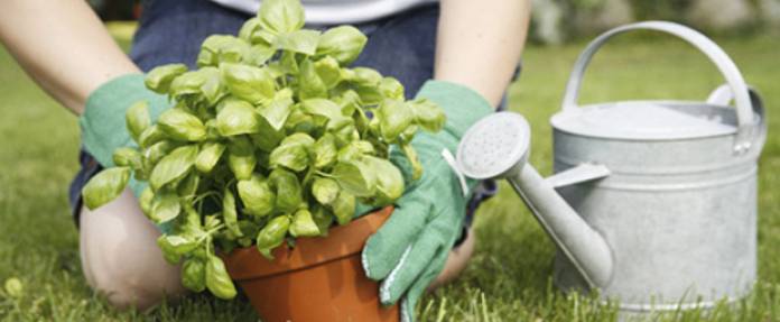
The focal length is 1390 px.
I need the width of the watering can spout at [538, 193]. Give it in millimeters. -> Approximately 84 mm.
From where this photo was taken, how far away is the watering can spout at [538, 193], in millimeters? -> Its depth is about 1409 mm.
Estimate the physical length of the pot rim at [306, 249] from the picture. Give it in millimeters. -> I make the pot rim at [306, 249] about 161 mm.
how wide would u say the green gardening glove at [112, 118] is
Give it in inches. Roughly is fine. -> Close to 4 in.
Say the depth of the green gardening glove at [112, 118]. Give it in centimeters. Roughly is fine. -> Close to 148 cm.
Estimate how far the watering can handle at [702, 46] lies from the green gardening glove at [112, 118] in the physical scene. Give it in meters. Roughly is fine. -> Roughly 0.63 m.
